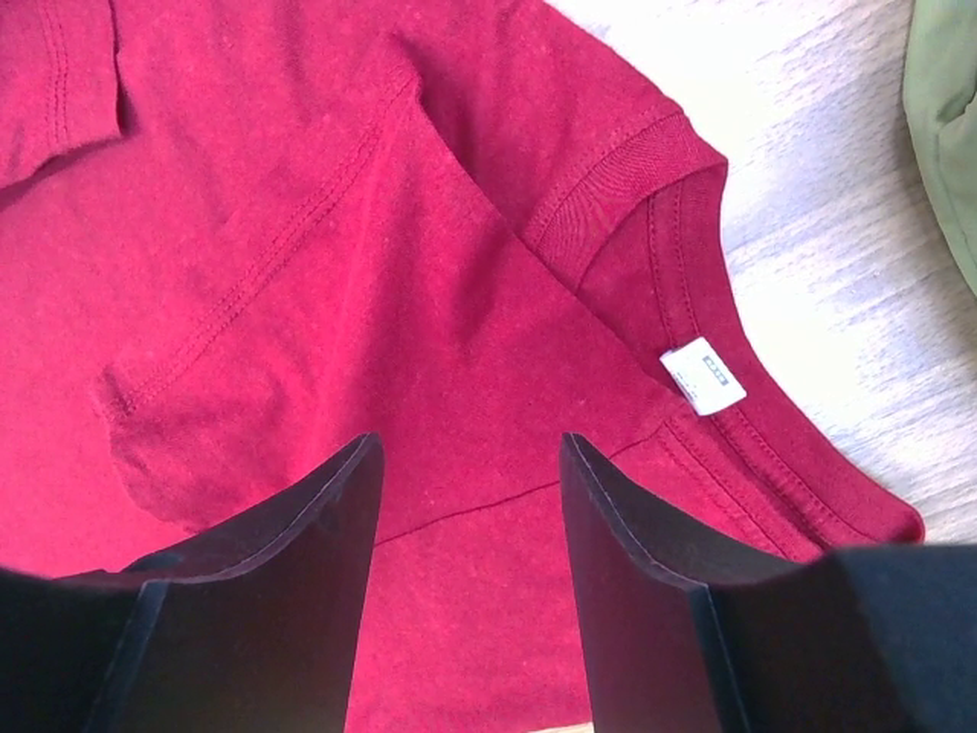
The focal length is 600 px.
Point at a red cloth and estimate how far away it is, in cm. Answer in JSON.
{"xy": [422, 222], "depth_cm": 20.9}
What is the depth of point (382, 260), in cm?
21.3
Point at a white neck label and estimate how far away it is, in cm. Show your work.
Pixel: (693, 365)
Edges: (683, 346), (724, 407)
Size in pixels = √((724 - 683)² + (407 - 346)²) = 73 px
True size ≈ 2.5 cm
Distance from the camera = focal length × true size / size in pixels = 600 × 2.5 / 73 = 20.5 cm
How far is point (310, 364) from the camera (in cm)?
23.3
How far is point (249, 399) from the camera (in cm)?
24.0
